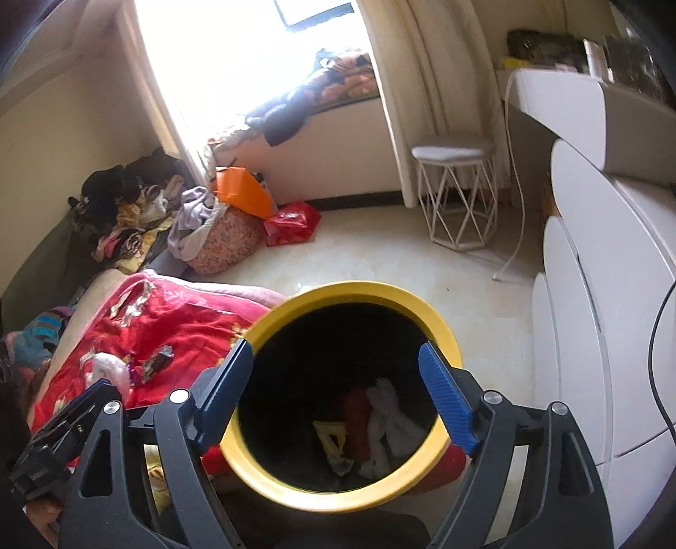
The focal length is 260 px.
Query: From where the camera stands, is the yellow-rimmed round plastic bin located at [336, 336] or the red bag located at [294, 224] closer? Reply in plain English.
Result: Of the two, the yellow-rimmed round plastic bin located at [336, 336] and the red bag located at [294, 224], the one nearest the camera is the yellow-rimmed round plastic bin.
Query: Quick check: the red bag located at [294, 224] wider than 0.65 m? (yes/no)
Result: no
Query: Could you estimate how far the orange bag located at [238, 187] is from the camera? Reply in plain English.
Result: The image puts the orange bag located at [238, 187] at a depth of 1.43 m.
